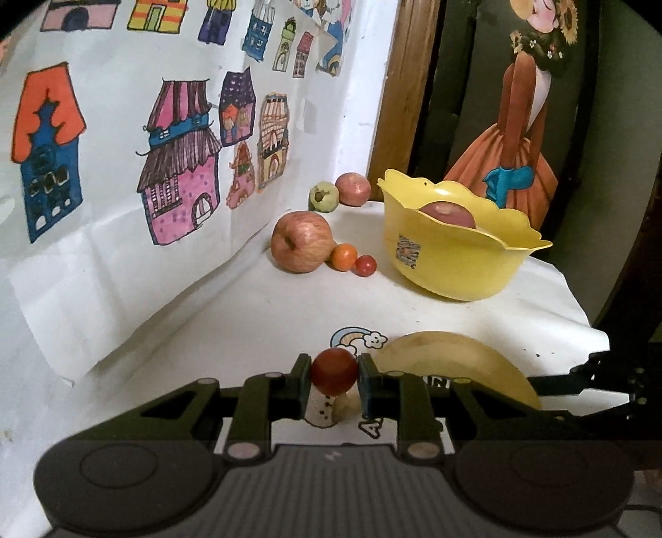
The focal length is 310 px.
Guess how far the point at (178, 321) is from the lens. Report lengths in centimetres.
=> 22.8 centimetres
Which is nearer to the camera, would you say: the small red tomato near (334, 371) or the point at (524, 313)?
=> the small red tomato near (334, 371)
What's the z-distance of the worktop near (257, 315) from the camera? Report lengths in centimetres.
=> 26.3 centimetres
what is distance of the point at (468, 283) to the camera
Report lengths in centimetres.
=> 29.3 centimetres
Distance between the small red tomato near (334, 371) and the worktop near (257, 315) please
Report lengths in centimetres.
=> 14.2 centimetres
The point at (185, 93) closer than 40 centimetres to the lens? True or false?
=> true
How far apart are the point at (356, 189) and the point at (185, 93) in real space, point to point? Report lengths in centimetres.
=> 40.6 centimetres
